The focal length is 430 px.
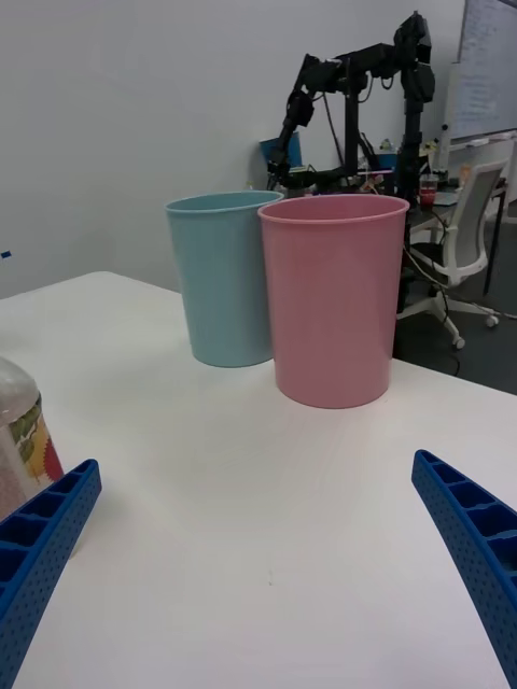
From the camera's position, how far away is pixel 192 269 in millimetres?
558

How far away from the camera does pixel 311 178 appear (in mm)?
1310

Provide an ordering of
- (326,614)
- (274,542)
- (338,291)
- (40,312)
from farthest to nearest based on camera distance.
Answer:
1. (40,312)
2. (338,291)
3. (274,542)
4. (326,614)

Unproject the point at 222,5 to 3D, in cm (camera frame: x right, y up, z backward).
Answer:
(-13.3, 143.1, -174.3)

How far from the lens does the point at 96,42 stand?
1435mm

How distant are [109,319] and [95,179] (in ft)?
3.263

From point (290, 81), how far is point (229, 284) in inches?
80.20

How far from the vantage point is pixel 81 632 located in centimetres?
29.2

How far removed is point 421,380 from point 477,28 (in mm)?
3370

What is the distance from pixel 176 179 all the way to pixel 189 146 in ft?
0.496

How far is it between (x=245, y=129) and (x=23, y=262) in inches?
47.01

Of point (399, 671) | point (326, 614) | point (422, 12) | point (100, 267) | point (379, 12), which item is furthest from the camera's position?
point (422, 12)

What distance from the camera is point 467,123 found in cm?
311.7

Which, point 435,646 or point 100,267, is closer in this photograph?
point 435,646

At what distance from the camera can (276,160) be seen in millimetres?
1131

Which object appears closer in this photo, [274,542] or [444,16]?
[274,542]

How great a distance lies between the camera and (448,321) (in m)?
2.279

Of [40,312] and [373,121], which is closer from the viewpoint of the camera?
[40,312]

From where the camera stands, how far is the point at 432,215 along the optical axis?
1.930 metres

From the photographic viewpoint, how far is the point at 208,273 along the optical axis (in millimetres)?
550

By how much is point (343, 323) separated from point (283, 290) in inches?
2.86

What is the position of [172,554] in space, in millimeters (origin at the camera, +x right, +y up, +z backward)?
(-66, -169, -342)

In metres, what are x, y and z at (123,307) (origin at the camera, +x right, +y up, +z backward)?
(-0.269, 0.084, -0.868)
